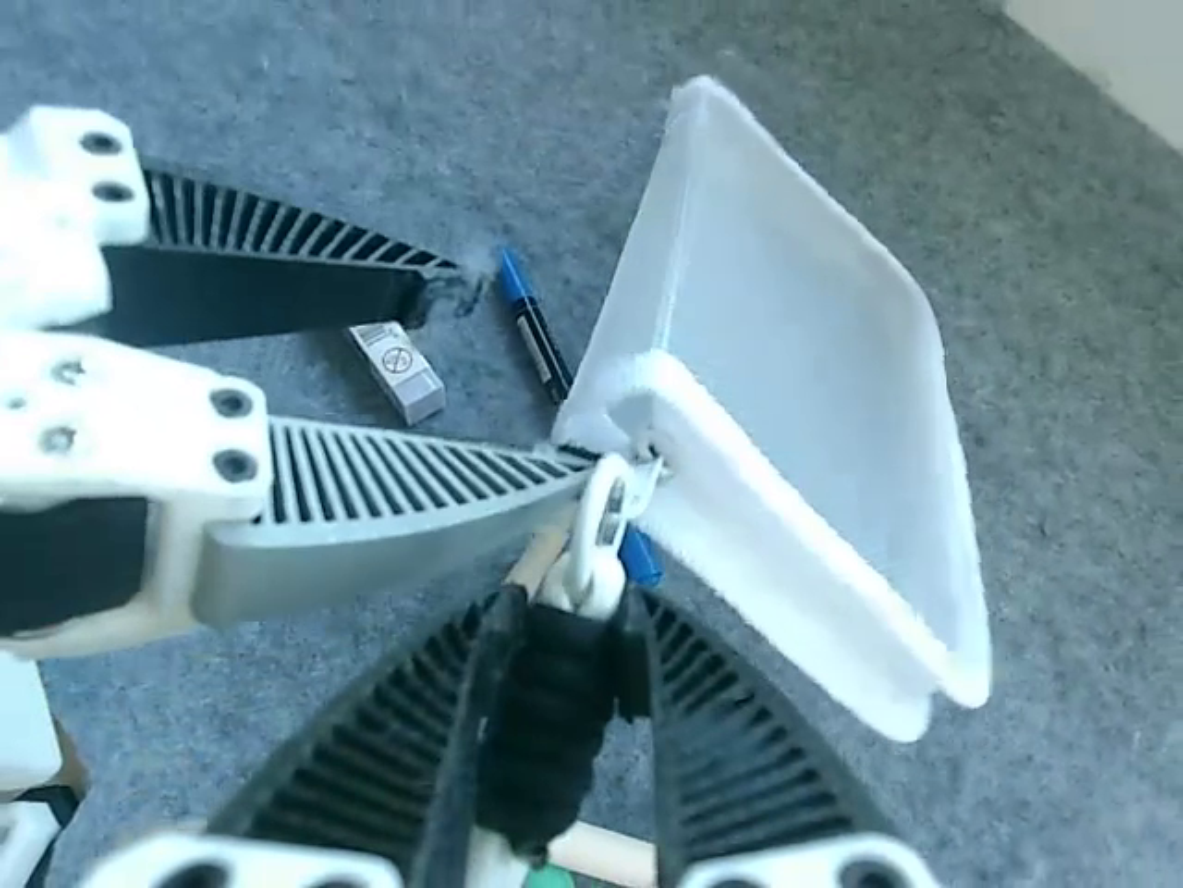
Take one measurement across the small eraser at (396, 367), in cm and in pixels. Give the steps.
Real span ≈ 1.7 cm
Edges: (378, 380), (420, 352)
Span in the image = √((420 - 378)² + (380 - 352)²) = 50 px
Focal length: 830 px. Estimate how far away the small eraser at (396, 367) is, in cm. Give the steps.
Depth = focal length × real span / span in the image = 830 × 1.7 / 50 = 28.2 cm
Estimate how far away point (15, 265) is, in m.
0.116
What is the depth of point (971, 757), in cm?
27.1
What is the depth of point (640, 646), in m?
0.112
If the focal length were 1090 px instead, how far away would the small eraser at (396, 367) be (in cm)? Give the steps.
Depth = focal length × real span / span in the image = 1090 × 1.7 / 50 = 37.1 cm
